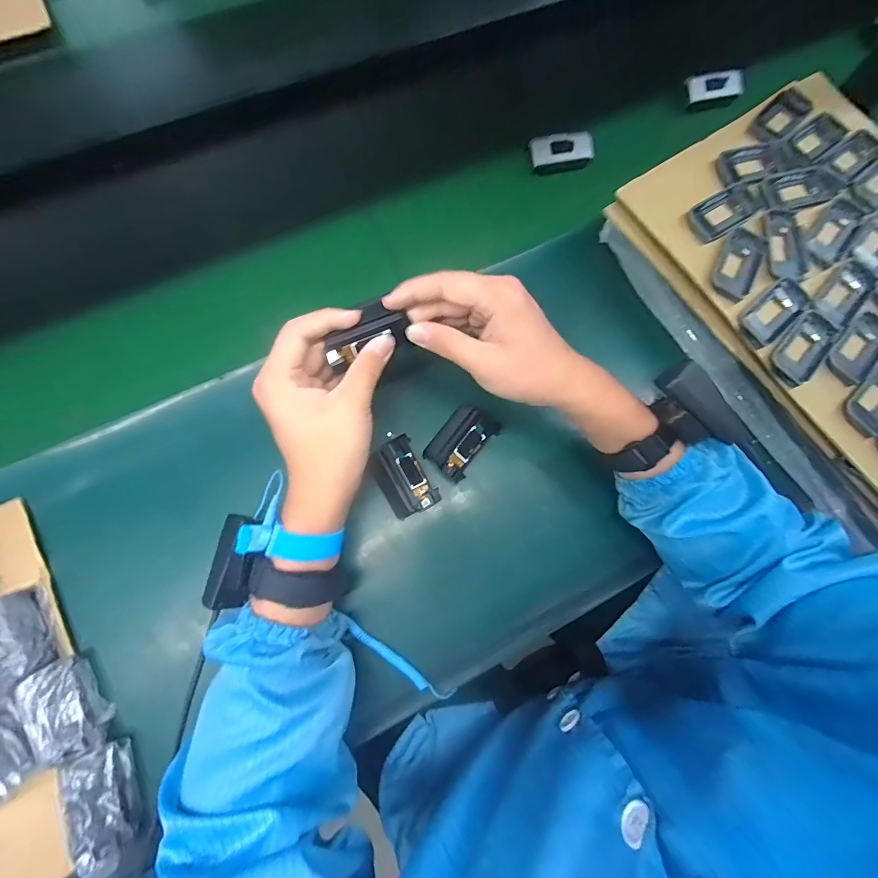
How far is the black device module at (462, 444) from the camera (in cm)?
40.3
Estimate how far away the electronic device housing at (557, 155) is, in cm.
49.4
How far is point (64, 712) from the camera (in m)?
0.315
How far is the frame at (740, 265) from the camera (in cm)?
38.5
